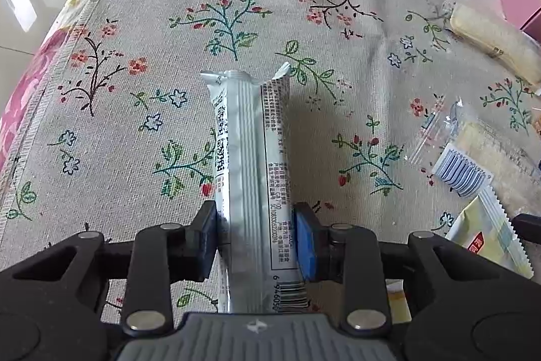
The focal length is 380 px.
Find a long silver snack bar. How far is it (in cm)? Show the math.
Pixel: (251, 163)
Endpoints: (214, 195), (289, 188)
Apparent size = √((289 − 214)² + (195 − 188)²) = 75 px
True size ≈ 2.9 cm
Depth = focal length × true size ÷ apparent size = 380 × 2.9 ÷ 75 = 14.7 cm
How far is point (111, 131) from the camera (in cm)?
17.7
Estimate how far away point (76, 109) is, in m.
0.180
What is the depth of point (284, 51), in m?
0.208
